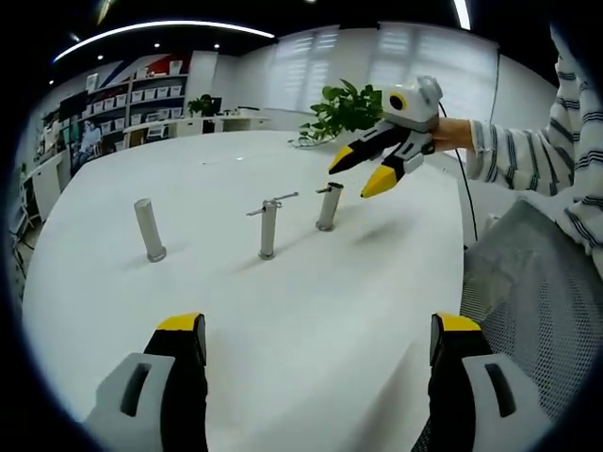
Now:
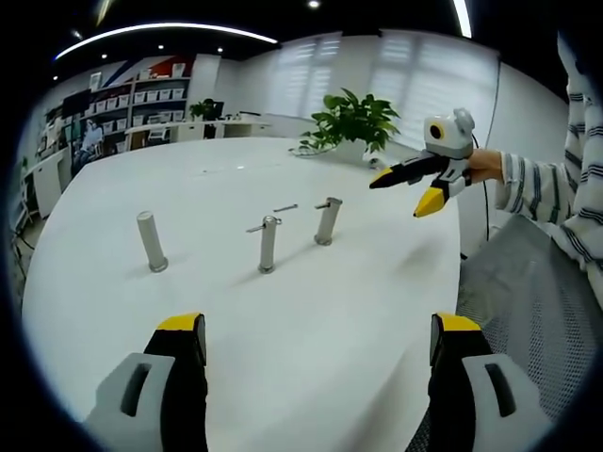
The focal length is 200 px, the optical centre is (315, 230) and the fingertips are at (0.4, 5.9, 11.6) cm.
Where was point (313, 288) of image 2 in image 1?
[315, 274]
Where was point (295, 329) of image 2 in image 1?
[297, 316]
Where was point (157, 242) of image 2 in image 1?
[155, 231]
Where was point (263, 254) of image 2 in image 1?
[263, 240]
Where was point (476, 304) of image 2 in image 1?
[481, 293]
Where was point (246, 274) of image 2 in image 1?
[246, 261]
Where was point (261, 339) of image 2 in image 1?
[262, 328]
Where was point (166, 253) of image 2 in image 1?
[164, 243]
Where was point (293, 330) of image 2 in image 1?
[295, 317]
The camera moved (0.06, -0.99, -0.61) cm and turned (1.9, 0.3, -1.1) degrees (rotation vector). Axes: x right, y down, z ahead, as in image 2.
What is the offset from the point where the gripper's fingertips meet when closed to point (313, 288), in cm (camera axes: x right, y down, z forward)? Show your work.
Same point in image 1: (315, 274)
Lens distortion: small
Corrected for the turn = (315, 274) rotated by (-1.9, -0.3, 1.1) degrees = (313, 281)
Disparity in y = 281 − 288 = -7 px, too small to triangulate
Depth ≈ 20.7 cm
Right of the camera ≈ -0.2 cm
Down from the camera ≈ 6.2 cm
From the fingertips = (right, down, depth) − fingertips = (-0.2, 6.2, 20.7) − (0.4, 5.9, 11.6) = (-0.6, 0.3, 9.1) cm
Between the fingers? no
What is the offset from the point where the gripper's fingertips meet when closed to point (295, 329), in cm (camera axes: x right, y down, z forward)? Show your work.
Same point in image 1: (297, 316)
Lens distortion: small
Corrected for the turn = (297, 316) rotated by (-1.9, -0.3, 1.1) degrees = (294, 324)
Disparity in y = 324 − 329 = -5 px, too small to triangulate
Depth ≈ 16.0 cm
Right of the camera ≈ -1.8 cm
Down from the camera ≈ 8.7 cm
From the fingertips = (right, down, depth) − fingertips = (-1.8, 8.7, 16.0) − (0.4, 5.9, 11.6) = (-2.2, 2.8, 4.4) cm
Between the fingers? no
